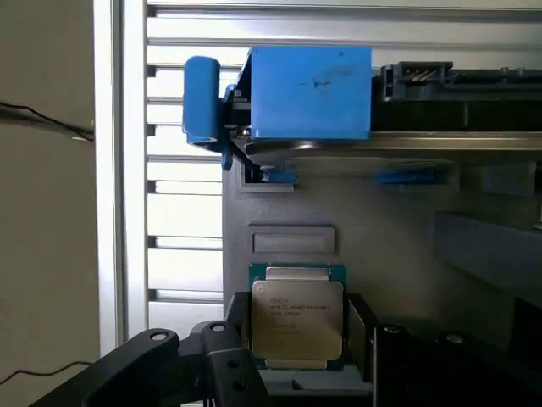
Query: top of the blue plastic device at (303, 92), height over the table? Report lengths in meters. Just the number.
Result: 0.161
